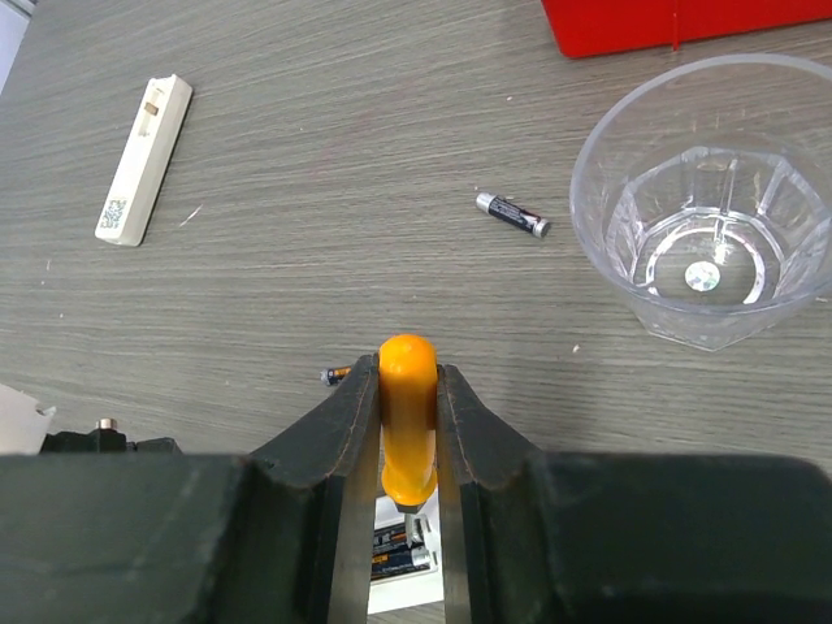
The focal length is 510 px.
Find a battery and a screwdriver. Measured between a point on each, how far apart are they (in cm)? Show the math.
Battery: at (492, 204), depth ≈ 26.6 cm
Screwdriver: at (408, 377), depth ≈ 12.4 cm
Offset in the image plane ≈ 8.3 cm
Depth offset = 26.6 - 12.4 = 14.2 cm
Total distance = √(offset in the image plane² + depth offset²) = √(8.3² + 14.2²) = 16.4 cm
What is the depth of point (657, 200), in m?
0.212
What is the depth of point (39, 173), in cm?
52.4
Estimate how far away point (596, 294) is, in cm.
24.0
